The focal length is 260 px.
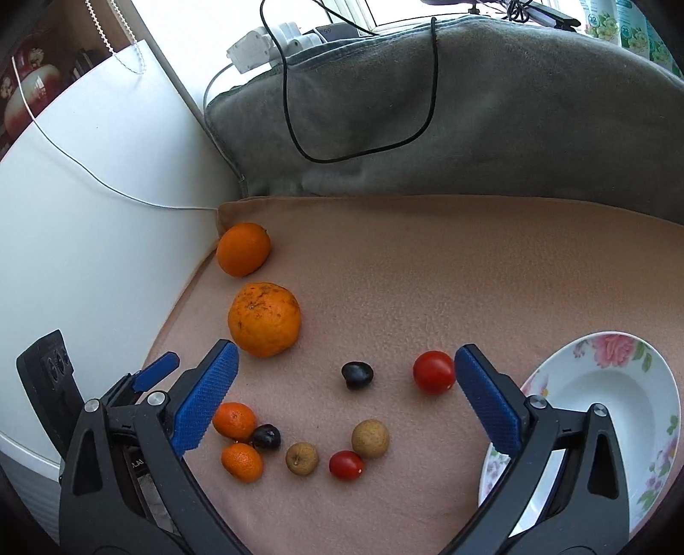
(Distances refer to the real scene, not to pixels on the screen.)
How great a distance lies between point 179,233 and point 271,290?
231 mm

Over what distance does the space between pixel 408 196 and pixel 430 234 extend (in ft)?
0.20

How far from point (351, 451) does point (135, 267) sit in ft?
1.17

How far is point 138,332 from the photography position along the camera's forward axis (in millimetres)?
298

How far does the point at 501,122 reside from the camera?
16.7 cm

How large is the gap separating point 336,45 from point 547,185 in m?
0.25

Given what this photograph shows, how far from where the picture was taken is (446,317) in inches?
8.11

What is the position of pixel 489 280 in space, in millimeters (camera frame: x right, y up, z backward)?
(129, -9, -208)

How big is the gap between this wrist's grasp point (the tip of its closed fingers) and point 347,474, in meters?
0.10

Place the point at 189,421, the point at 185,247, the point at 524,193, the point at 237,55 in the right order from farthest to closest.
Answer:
1. the point at 185,247
2. the point at 237,55
3. the point at 524,193
4. the point at 189,421

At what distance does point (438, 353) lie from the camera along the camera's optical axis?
6.78 inches

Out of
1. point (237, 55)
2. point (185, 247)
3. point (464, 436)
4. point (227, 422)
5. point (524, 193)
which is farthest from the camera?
point (185, 247)

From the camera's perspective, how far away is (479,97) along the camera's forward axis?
0.16 meters

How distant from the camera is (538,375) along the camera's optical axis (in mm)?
125

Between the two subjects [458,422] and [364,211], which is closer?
[458,422]

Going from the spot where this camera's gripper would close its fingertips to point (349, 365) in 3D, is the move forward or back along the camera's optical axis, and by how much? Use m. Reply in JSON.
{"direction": "forward", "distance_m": 0.067}

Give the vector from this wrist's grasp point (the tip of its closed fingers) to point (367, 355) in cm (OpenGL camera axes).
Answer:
(1.9, -3.5, -8.4)

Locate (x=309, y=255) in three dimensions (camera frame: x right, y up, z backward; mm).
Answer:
(-40, 17, -313)

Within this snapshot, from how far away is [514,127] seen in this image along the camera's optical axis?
0.541 ft

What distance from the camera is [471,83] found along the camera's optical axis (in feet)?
0.52

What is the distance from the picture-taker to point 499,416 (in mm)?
64

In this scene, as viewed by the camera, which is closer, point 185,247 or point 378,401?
point 378,401

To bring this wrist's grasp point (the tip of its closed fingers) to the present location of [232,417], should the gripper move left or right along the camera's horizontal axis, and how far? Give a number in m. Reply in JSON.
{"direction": "left", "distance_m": 0.095}

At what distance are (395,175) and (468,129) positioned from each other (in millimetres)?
97

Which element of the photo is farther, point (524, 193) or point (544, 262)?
point (524, 193)

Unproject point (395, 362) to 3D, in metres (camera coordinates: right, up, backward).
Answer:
(0.041, -0.075, -0.201)

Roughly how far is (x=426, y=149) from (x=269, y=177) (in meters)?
0.25
